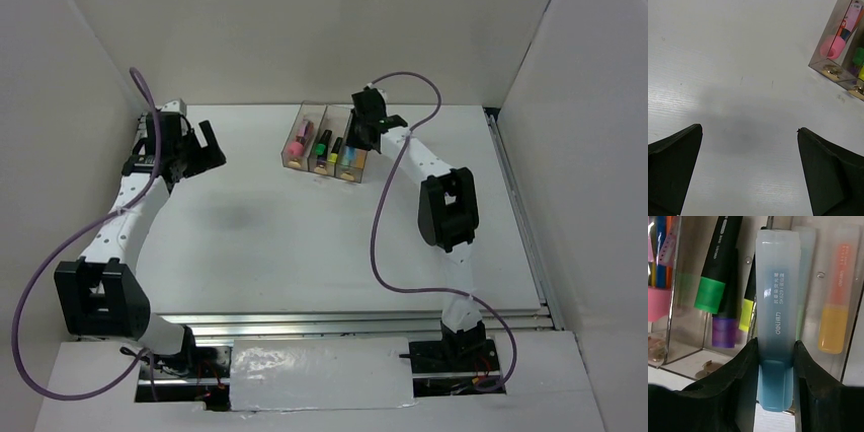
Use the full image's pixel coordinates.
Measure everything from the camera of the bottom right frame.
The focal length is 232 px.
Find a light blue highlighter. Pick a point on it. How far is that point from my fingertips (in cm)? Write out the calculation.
Where the fingertips would meet: at (776, 345), depth ~ 14.9 cm
Light blue highlighter: at (778, 294), depth ~ 12.6 cm
Ahead = object depth - fingertip depth = 12.6 - 14.9 = -2.3 cm
Right of the fingertips ~ 0.2 cm
Down from the fingertips ~ -3.1 cm
Straight-line distance = sqrt(ahead**2 + right**2 + down**2) = sqrt((-2.3)**2 + 0.2**2 + (-3.1)**2) = 3.9 cm
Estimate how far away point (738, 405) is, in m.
0.081
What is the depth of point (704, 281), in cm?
22.4
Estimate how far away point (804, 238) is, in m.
0.226
